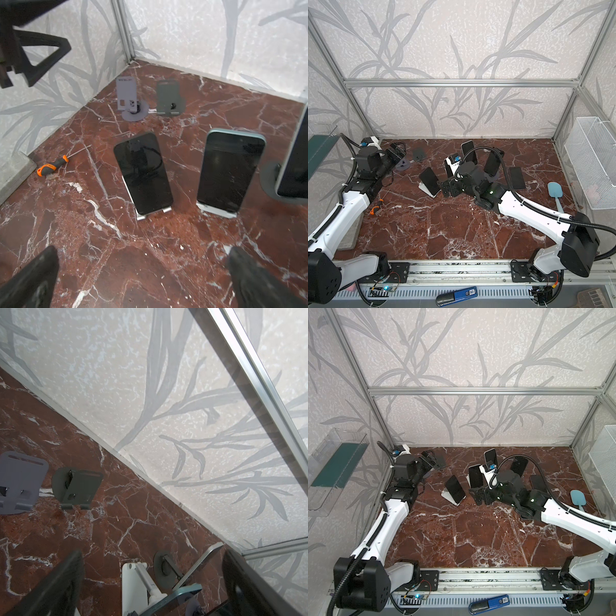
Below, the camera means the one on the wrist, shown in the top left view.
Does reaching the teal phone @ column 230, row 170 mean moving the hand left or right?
right

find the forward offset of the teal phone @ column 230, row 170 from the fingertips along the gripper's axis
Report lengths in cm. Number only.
16

